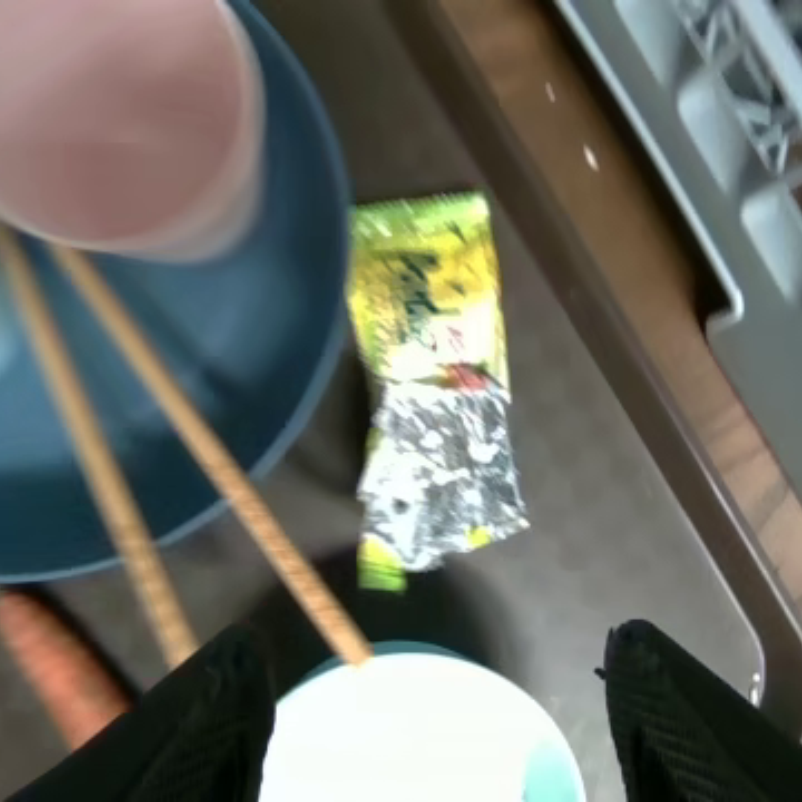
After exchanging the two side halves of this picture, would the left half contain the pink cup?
no

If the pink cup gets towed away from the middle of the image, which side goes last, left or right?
right

